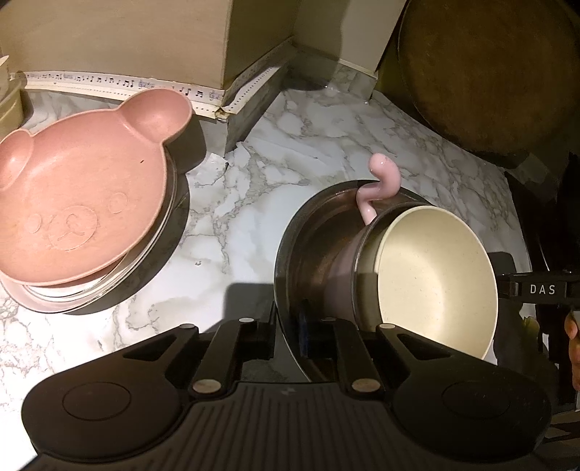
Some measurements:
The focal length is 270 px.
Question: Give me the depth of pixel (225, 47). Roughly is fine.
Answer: 7 inches.

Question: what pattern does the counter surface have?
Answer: grey marble veining

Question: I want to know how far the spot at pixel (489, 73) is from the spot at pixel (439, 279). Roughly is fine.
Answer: 15 inches.

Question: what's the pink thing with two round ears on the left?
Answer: It's an animal-shaped plate, stacked on other plates.

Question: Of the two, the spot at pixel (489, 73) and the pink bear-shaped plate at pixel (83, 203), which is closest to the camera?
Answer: The pink bear-shaped plate.

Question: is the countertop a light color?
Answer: yes, mostly white

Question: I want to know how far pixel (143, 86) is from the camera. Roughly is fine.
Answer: 9 inches.

